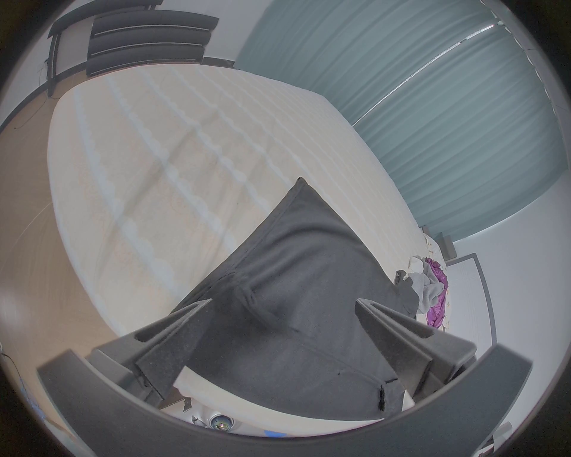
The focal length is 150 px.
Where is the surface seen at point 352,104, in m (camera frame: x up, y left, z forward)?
(1.131, -0.614, 1.097)

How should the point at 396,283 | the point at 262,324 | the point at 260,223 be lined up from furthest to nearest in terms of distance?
the point at 396,283, the point at 260,223, the point at 262,324

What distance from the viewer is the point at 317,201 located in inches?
11.51

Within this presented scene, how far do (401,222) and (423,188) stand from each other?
3.136 ft

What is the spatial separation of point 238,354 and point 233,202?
0.173 metres

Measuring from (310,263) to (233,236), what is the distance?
0.117m

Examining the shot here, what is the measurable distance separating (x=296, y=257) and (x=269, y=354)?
0.125 meters

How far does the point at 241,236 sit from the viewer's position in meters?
0.184

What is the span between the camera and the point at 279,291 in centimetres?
17.8

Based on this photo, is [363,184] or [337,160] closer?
[337,160]

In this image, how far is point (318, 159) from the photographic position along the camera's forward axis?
37.7cm

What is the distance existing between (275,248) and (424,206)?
181.8 centimetres

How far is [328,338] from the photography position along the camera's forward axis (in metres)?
0.188

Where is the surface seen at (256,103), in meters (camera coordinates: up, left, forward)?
(0.332, 0.075, 0.337)

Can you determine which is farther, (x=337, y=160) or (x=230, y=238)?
(x=337, y=160)

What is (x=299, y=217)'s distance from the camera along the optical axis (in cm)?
24.6

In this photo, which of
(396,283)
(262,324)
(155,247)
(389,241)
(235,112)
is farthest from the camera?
(389,241)

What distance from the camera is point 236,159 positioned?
223 millimetres

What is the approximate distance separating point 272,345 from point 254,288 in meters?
0.068

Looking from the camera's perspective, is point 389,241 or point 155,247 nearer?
point 155,247

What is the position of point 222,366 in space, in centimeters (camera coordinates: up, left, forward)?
(-12.5, 5.7, 10.6)

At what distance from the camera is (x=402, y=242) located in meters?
0.571

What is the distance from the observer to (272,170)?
0.857 ft
